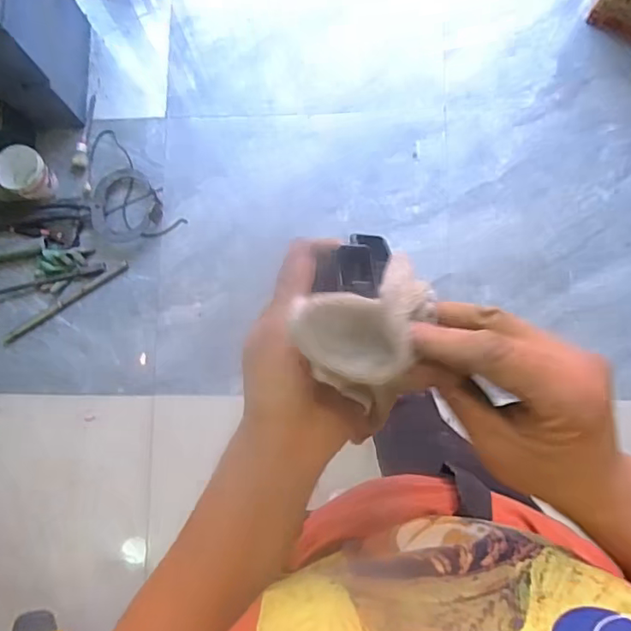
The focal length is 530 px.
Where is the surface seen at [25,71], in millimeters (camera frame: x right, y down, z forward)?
(-675, -565, 1232)

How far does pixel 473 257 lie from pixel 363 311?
1240 millimetres

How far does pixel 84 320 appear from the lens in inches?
56.93

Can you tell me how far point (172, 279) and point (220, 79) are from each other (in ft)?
1.850

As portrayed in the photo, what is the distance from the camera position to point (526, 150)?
145.2 centimetres

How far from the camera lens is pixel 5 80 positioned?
1259 millimetres

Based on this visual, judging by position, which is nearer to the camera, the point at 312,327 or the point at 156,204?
the point at 312,327

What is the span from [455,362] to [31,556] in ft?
4.911

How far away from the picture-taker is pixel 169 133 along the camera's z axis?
1.469 meters

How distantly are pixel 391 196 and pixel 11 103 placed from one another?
101.1cm

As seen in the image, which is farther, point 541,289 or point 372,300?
point 541,289

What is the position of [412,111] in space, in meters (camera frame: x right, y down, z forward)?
(0.267, -0.563, 1.493)

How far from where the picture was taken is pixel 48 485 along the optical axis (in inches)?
54.44

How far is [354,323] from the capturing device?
0.880 ft

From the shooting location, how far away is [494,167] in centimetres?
144.7

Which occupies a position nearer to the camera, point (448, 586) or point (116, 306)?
point (448, 586)

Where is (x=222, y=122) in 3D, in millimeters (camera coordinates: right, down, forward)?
(-257, -526, 1462)

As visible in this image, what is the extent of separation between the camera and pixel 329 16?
60.16 inches

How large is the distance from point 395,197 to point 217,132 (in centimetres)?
52.2

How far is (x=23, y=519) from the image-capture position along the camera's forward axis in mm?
1361

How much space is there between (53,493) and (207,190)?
914 mm
